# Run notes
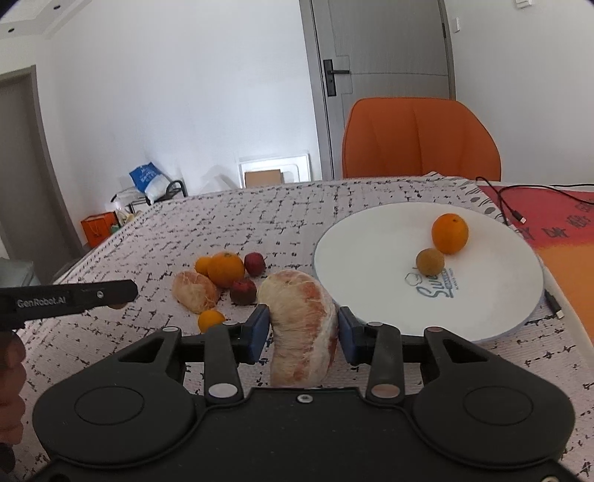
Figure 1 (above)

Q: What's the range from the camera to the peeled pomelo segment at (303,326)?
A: Somewhere near 12.2 cm.
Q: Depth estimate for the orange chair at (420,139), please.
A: I'd estimate 71.5 cm.
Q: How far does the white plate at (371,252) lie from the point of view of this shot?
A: It's roughly 27.5 cm from the lens.
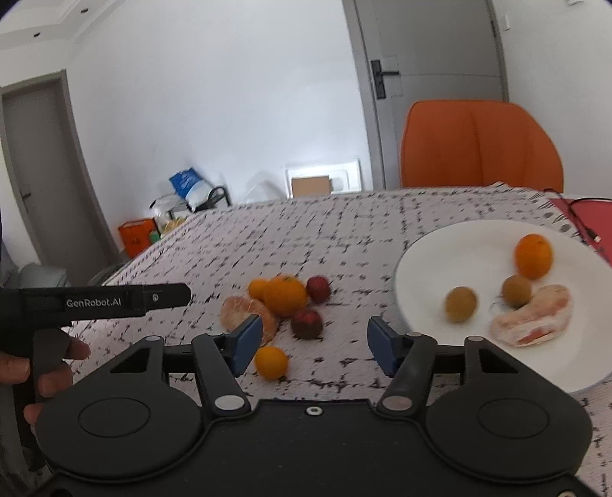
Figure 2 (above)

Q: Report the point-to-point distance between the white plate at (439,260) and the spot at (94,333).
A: About 39.2 cm.
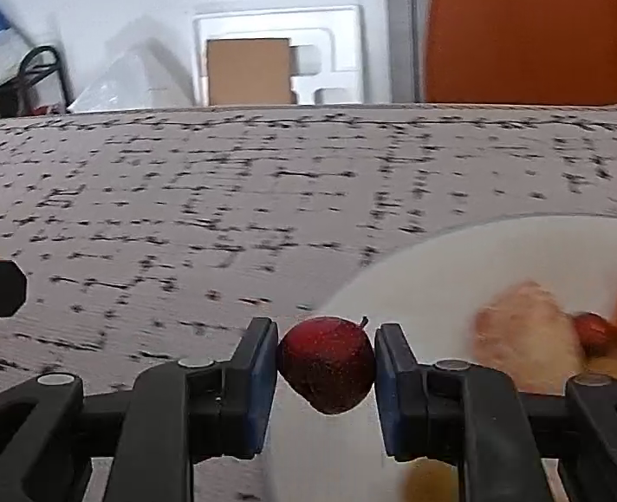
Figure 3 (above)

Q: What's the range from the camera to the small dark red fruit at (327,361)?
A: I'd say 12.7 cm.
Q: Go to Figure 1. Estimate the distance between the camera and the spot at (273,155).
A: 172.4 cm or so.
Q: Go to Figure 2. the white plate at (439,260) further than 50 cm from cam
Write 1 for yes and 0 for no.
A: 0
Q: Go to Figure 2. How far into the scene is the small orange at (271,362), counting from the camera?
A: About 18.5 cm.
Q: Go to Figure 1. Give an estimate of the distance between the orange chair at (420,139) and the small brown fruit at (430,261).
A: They're about 62.0 cm apart.
